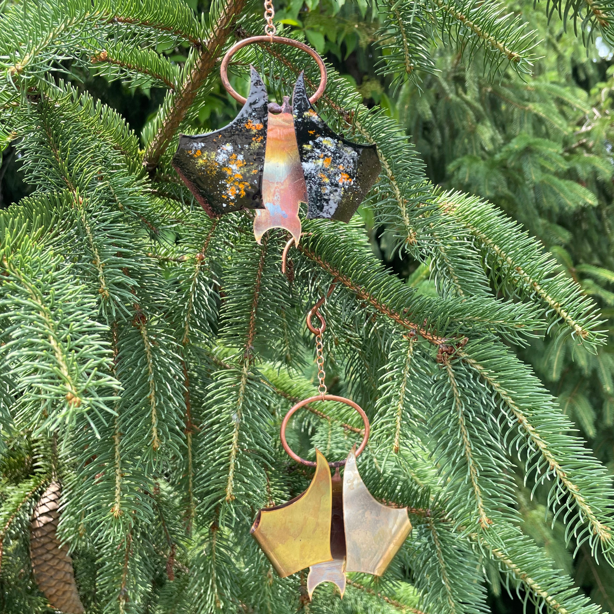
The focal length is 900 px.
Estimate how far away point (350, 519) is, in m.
0.62
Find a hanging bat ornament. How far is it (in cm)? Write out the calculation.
Position in the image: (275, 157)
Edges: (180, 139), (377, 175)
Apparent span = sqrt((377 - 180)^2 + (175 - 139)^2) = 200 px
Actual span ≈ 13.5 cm
Distance = focal length * actual span / apparent span = 900 * 13.5 / 200 = 60.8 cm
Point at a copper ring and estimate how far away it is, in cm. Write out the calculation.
Position in the image: (271, 41)
Edges: (222, 63), (325, 66)
Apparent span = sqrt((325 - 222)^2 + (66 - 63)^2) = 103 px
Actual span ≈ 7.1 cm
Distance = focal length * actual span / apparent span = 900 * 7.1 / 103 = 62.0 cm
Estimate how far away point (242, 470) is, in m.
0.63
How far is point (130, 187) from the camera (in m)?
0.66
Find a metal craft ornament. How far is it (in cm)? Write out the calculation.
Position in the image: (329, 510)
Edges: (329, 288), (342, 595)
Apparent span = sqrt((342 - 329)^2 + (595 - 288)^2) = 307 px
Actual span ≈ 21.3 cm
Distance = focal length * actual span / apparent span = 900 * 21.3 / 307 = 62.4 cm
